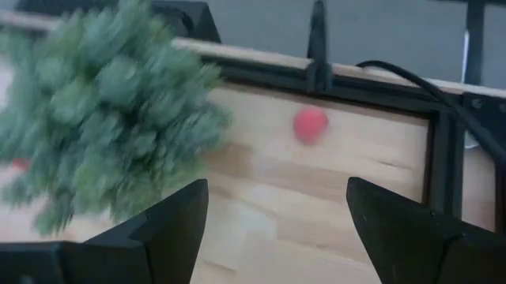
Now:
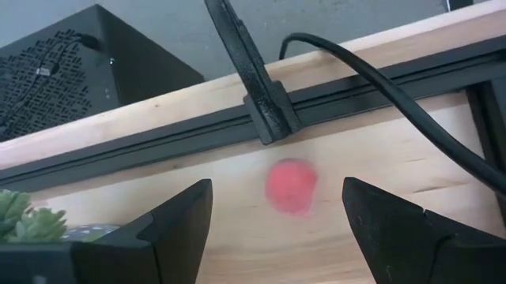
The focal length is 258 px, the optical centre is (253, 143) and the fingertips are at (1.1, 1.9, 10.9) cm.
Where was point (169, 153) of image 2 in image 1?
[244, 78]
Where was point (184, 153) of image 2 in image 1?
[253, 81]
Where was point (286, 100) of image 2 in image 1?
[330, 77]
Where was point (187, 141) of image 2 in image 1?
[259, 75]
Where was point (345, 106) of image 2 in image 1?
[362, 93]
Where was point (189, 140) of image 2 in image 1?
[261, 75]
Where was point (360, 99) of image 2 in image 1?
[372, 94]
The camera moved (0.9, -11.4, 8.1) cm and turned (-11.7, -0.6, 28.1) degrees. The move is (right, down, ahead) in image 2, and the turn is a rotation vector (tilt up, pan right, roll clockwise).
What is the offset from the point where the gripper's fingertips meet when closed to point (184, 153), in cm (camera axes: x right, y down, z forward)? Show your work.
Match in image 1: (253, 81)
Lens distortion: small
Corrected for the turn = (253, 81) rotated by (11.7, 0.6, -28.1) degrees = (211, 31)
Shift in y = 31 - 153 = -122 px
Pixels from centre = 31 - 143 = -112 px
Depth = (focal length × move down - pixels from centre × move ahead) / shift = (258 × (-11.4) - (-112) × 8.1) / (-122) = (-2941.2 - (-907.2)) / (-122) = -2034 / (-122) = 16.7 cm
Right of the camera = (x - centre x) × depth / focal length = (184 - 253) × 16.7 / 258 = -4.5 cm
Down from the camera = (y - centre y) × depth / focal length = (153 - 143) × 16.7 / 258 = 0.6 cm
From the fingertips = (right, down, depth) - fingertips = (-4.5, 0.6, 16.7) - (1.1, 1.9, 10.9) = (-5.6, -1.3, 5.8) cm
Between the fingers? no
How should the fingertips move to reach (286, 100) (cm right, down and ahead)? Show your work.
Match in image 1: (330, 77)
Lens distortion: small
Corrected for the turn = (330, 77) rotated by (11.7, 0.6, -28.1) degrees = (283, -14)
Shift in y = -14 - 100 = -114 px
Pixels from centre = -14 - 143 = -157 px
Depth = (focal length × move down - pixels from centre × move ahead) / shift = (258 × (-11.4) - (-157) × 8.1) / (-114) = (-2941.2 - (-1271.7)) / (-114) = -1669.5 / (-114) = 14.6 cm
Right of the camera = (x - centre x) × depth / focal length = (286 - 253) × 14.6 / 258 = 1.9 cm
Down from the camera = (y - centre y) × depth / focal length = (100 - 143) × 14.6 / 258 = -2.4 cm
From the fingertips = (right, down, depth) - fingertips = (1.9, -2.4, 14.6) - (1.1, 1.9, 10.9) = (0.8, -4.3, 3.7) cm
Between the fingers? no
